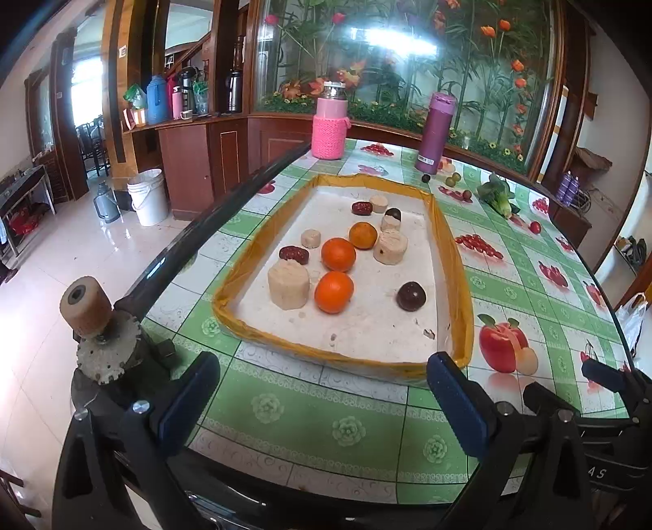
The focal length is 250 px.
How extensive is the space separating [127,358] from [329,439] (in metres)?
0.136

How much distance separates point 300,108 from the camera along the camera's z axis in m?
1.167

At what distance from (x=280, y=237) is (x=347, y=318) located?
0.127 metres

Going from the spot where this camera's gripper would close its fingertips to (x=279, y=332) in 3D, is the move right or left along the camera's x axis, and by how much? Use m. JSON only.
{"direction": "left", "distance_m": 0.034}

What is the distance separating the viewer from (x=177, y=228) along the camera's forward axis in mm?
1538

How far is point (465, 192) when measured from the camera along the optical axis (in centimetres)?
46.5

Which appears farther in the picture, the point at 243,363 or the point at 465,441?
the point at 243,363

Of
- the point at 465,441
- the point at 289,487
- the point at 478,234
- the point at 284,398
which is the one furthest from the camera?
the point at 478,234

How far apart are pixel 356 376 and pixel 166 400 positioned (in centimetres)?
14.0

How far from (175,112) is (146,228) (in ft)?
2.897

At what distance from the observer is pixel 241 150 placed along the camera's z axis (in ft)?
4.364

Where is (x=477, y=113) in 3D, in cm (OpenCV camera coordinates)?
(89.9, -97.2, 99.5)

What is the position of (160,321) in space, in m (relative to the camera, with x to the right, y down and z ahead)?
(-0.145, 0.036, 0.189)

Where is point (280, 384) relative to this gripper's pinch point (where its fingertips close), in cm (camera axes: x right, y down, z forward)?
(-2.9, 3.9, 3.6)

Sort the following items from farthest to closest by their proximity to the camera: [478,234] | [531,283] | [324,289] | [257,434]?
[478,234], [531,283], [324,289], [257,434]

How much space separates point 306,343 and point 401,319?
8.9 centimetres

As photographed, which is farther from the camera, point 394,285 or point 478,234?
point 478,234

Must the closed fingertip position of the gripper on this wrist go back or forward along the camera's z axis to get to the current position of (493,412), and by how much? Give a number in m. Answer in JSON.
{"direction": "back", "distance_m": 0.072}

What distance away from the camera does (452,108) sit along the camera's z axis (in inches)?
17.03

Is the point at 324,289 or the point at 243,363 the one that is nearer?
the point at 243,363

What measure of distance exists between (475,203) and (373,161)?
0.267m

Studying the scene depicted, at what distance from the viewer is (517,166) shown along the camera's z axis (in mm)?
1069

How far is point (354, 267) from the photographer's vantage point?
264mm

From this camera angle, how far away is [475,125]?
3.433 ft

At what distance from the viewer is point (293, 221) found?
1.012 ft

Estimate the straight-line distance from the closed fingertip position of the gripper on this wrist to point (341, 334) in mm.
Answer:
72

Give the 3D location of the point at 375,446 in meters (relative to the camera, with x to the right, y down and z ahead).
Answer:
(0.036, 0.111, 0.139)
